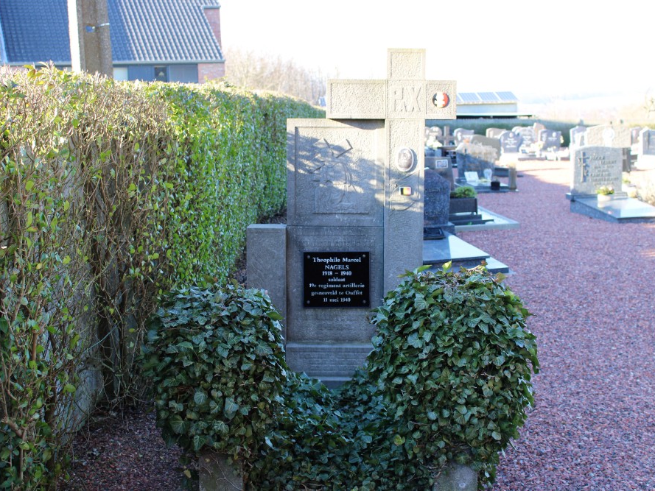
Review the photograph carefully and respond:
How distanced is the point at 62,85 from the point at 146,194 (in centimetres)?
88

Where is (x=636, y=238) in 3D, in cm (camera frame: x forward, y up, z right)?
(1227, 12, 571)

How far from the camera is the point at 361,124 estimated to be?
18.2ft

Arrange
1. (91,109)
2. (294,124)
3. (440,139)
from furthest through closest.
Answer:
(440,139)
(294,124)
(91,109)

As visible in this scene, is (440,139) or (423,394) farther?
(440,139)

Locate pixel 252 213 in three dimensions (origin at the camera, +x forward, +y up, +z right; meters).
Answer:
(9.91, 0.47, -1.11)

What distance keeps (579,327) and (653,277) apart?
113 inches

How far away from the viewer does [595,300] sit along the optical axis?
27.3ft

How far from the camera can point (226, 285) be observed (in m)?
3.88

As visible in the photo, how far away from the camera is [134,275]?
442 centimetres

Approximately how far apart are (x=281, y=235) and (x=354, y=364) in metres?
1.26

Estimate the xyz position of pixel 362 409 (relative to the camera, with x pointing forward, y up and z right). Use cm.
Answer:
(444, -109, 24)

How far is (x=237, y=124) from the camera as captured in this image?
823 cm

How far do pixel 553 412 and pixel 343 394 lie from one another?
1.72 metres

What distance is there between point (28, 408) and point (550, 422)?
3635mm

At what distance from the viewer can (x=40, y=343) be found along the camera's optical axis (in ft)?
11.0

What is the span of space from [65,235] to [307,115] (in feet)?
48.0

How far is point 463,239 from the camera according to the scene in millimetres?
12513

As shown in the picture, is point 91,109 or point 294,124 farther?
point 294,124

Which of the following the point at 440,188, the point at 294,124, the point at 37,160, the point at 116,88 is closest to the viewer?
the point at 37,160

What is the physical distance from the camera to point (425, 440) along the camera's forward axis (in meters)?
3.51

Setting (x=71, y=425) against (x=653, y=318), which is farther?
(x=653, y=318)

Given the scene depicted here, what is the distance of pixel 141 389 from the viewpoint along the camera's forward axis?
4.74 m
